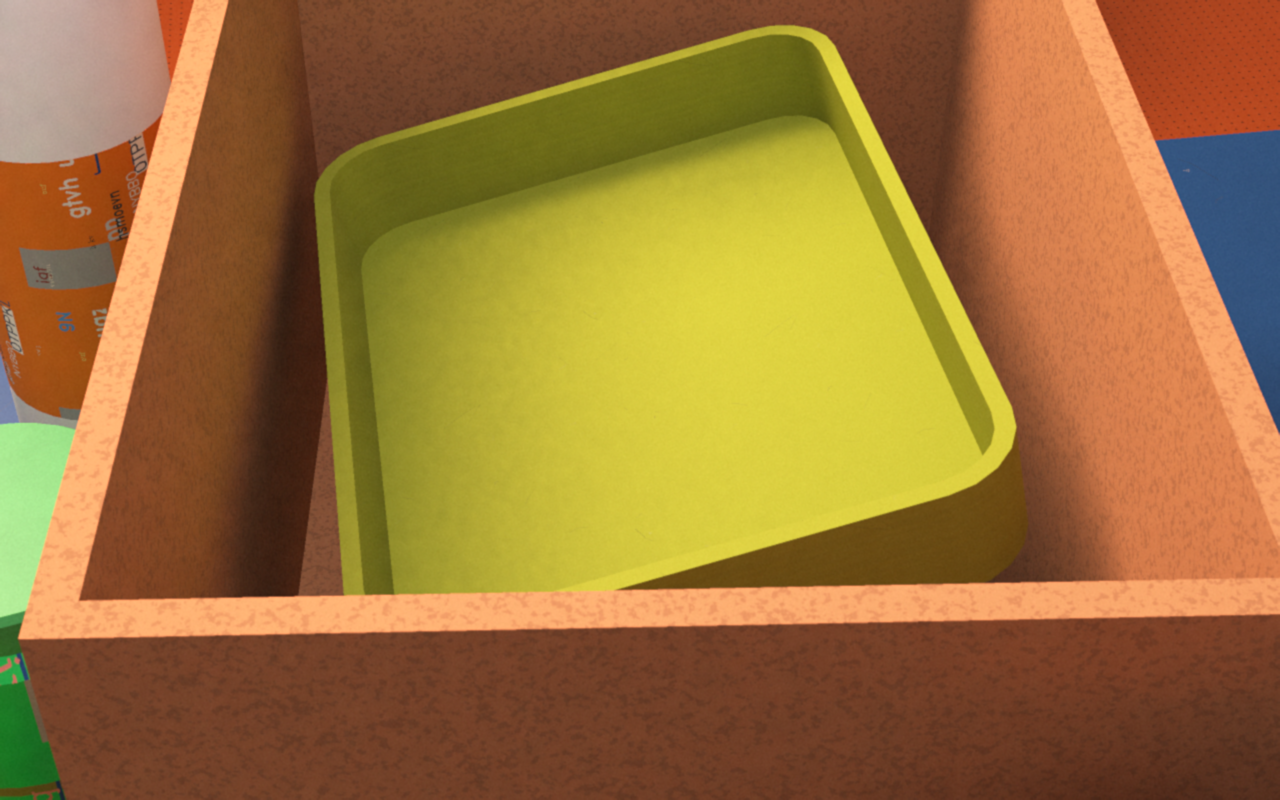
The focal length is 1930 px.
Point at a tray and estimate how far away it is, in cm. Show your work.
Pixel: (655, 344)
Endpoints: (325, 345), (958, 298)
Apparent size = √((958 - 325)² + (345 - 298)²) = 635 px
True size ≈ 19.5 cm
Depth = focal length · true size / apparent size = 1930 · 19.5 / 635 = 59.3 cm
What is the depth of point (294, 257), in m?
0.68
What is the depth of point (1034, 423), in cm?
60.2
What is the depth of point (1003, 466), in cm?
50.3
